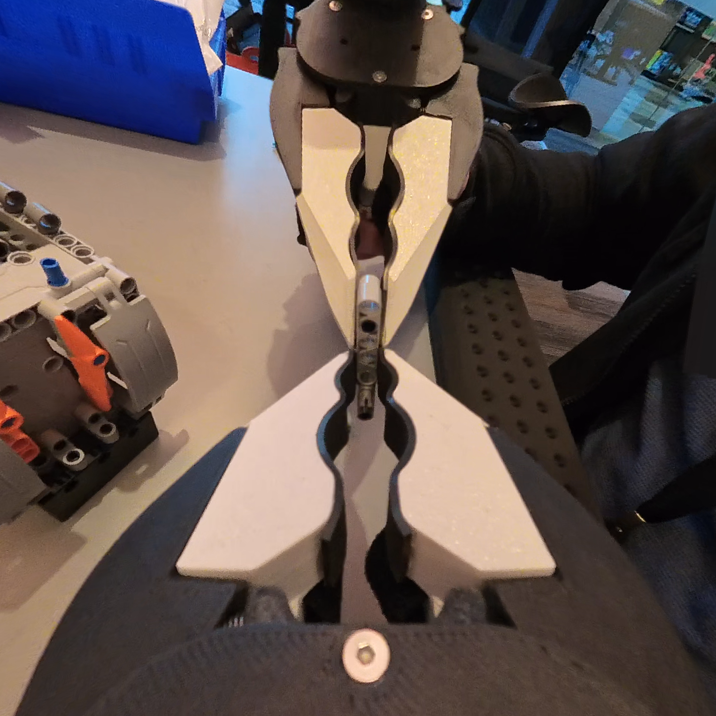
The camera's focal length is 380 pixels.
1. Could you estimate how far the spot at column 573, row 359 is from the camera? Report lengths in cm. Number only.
31
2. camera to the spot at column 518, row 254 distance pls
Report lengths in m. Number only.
0.35
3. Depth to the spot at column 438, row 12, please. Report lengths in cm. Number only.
18
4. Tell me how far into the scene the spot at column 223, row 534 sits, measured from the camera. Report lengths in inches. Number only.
3
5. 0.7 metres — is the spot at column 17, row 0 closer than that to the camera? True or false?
True
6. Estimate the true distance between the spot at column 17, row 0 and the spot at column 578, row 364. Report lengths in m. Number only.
0.49
